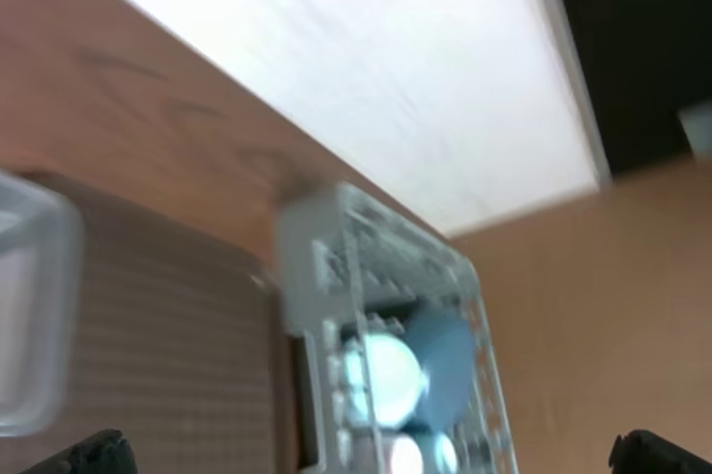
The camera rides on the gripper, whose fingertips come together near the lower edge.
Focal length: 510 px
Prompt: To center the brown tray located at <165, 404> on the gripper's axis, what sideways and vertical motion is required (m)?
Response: 0.172 m to the left and 0.209 m down

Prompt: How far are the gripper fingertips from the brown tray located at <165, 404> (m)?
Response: 0.377 m

